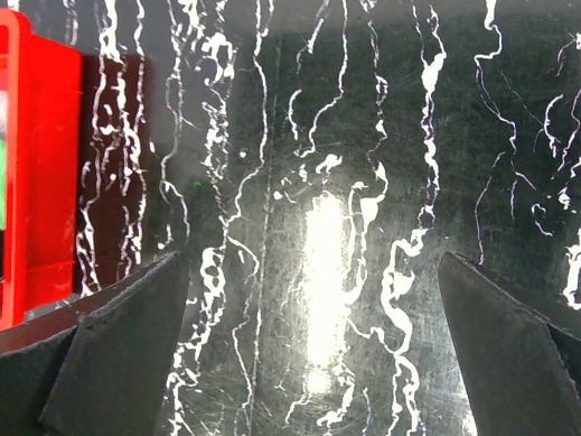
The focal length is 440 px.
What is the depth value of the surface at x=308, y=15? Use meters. Looks like 0.347 meters.
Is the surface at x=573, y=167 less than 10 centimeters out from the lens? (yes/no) no
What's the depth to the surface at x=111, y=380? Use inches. I'd say 3.8 inches.
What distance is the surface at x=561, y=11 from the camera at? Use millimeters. That's 268 millimeters.
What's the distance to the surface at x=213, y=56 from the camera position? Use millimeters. Depth: 390 millimeters.
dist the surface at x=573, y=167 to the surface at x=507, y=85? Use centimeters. About 6.9 centimeters.
